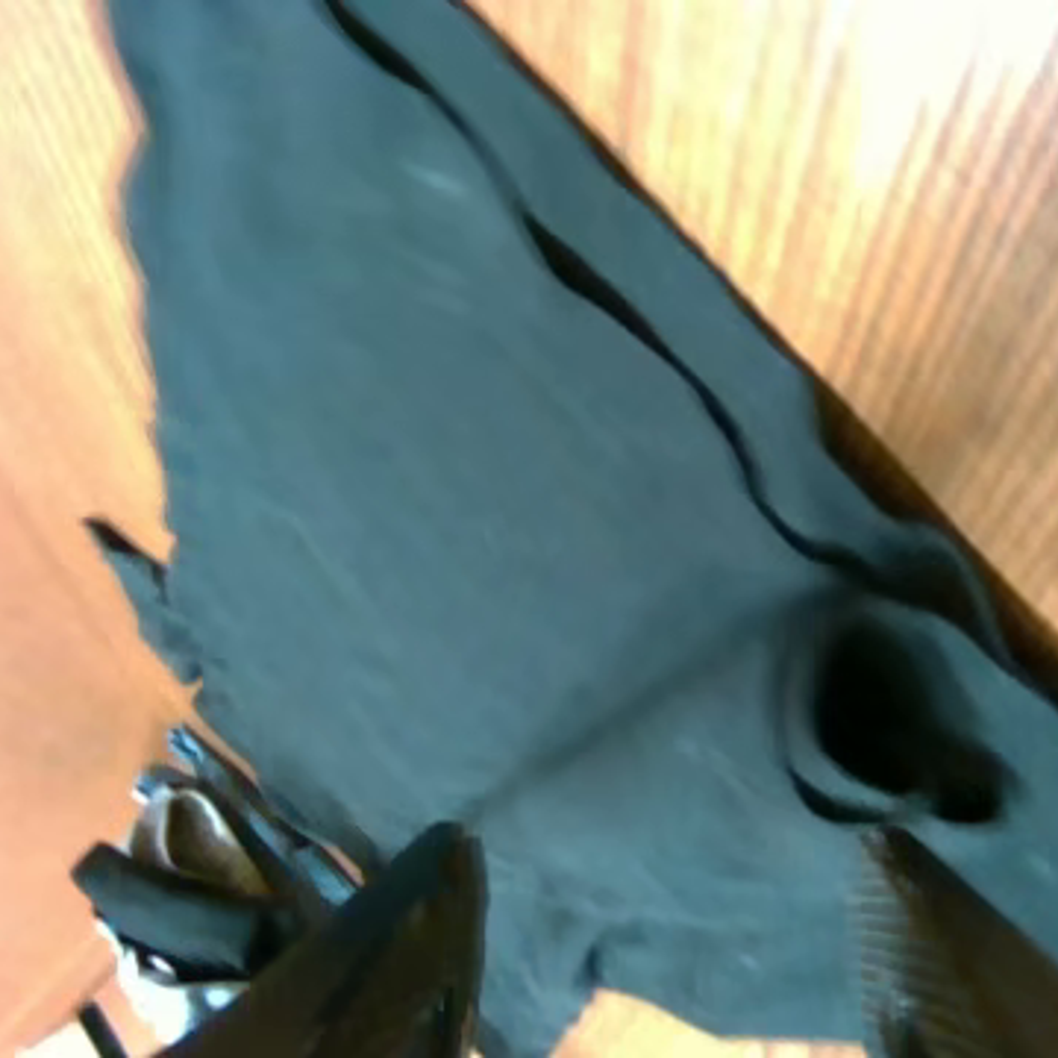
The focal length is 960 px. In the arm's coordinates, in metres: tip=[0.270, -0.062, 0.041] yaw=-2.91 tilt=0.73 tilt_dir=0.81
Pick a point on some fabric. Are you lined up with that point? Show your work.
Fabric: pixel (539, 559)
Where the gripper would land, going straight down: (905, 566)
Offset right in the picture: about -0.071 m
Offset up in the picture: about -0.048 m
Picture right, in the arm's axes = (cos(yaw), sin(yaw)) = (cos(-2.91), sin(-2.91)) = (-0.973, -0.230)
Picture up, in the arm's axes = (-sin(yaw), cos(yaw)) = (0.230, -0.973)
Move = offset right * picture right + offset up * picture up = -0.071 * (-0.973, -0.230) + (-0.048) * (0.230, -0.973) = (0.058, 0.063) m
Goal = tip + move = (0.270, -0.062) + (0.058, 0.063) = (0.328, 0.001) m
Distance to move = sqrt(0.058^2 + 0.063^2) = 0.086 m
Lined up (within 0.02 m)? 0.086 >= 0.02, so no
